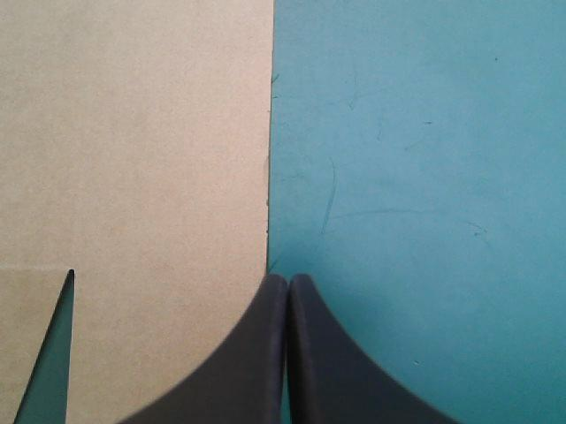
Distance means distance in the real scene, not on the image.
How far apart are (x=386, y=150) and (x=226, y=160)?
87 millimetres

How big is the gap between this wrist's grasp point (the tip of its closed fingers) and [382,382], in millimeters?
53

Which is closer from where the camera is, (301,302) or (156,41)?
(301,302)

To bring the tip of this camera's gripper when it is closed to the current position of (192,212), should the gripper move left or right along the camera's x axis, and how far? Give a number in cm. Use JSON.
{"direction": "left", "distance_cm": 4.9}

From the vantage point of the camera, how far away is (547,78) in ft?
0.792

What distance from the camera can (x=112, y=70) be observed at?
246 millimetres

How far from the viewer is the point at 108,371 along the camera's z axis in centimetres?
22.3

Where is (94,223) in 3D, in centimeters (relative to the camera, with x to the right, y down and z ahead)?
(-10.0, 1.7, 23.4)

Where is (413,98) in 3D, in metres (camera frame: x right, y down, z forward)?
(0.072, -0.051, 0.242)

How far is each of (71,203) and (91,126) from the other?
4.3cm

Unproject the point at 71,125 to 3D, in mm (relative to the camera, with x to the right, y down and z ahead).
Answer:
(-116, -36, 242)

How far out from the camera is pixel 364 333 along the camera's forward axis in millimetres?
224

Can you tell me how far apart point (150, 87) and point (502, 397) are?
24.4 cm

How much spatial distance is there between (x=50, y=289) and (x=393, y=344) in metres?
0.179

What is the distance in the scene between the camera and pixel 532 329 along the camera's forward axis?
8.79 inches

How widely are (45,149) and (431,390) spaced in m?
0.238

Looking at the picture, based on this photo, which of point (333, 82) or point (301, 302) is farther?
point (333, 82)

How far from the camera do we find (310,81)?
0.800 feet

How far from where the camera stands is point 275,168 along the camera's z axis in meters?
0.237

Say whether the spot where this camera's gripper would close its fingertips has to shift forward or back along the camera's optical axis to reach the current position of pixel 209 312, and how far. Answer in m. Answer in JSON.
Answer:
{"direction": "forward", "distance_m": 0.104}

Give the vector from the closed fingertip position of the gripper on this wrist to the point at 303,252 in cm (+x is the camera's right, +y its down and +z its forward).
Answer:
(1.0, 0.0, 10.9)

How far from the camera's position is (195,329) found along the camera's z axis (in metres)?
0.225

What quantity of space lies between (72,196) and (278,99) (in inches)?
4.85

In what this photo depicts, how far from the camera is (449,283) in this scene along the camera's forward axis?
22.7cm
